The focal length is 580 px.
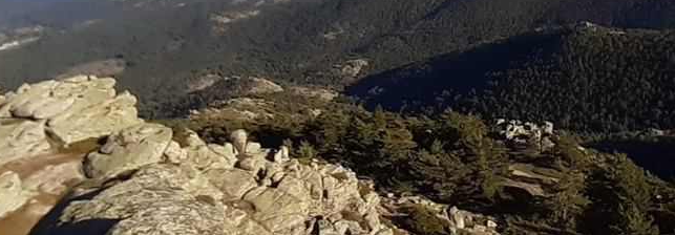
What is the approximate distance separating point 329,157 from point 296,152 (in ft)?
21.8

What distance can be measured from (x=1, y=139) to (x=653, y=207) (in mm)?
44431

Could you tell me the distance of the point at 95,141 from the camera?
38676mm

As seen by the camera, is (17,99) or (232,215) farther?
(17,99)

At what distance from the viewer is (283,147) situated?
1982 inches

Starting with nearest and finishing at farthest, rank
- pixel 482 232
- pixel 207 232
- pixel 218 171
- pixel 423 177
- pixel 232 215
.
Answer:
pixel 207 232 → pixel 232 215 → pixel 218 171 → pixel 482 232 → pixel 423 177

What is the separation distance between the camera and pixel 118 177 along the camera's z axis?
32239mm

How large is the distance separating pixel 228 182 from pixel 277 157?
10.6 m

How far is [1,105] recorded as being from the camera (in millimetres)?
42146

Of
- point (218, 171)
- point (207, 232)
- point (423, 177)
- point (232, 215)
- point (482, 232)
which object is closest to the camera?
point (207, 232)

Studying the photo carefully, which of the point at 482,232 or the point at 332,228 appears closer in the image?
the point at 332,228

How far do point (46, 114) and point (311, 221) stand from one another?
19.4m

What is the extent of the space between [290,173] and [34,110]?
54.8 feet

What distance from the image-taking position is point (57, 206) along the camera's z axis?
2982 centimetres

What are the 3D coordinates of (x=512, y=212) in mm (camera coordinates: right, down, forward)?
(16311, 8803, 52682)

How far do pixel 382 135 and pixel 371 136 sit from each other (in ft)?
5.10

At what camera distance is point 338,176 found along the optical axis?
1856 inches

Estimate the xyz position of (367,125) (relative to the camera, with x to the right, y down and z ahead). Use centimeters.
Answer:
(373, 89, 6709)

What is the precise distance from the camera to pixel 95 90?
148 ft

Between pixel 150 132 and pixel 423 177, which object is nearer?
pixel 150 132

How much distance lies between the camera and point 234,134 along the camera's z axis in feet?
164

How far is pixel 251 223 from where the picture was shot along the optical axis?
97.4 ft

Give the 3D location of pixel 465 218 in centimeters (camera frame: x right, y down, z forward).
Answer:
(1087, 850, 4833)
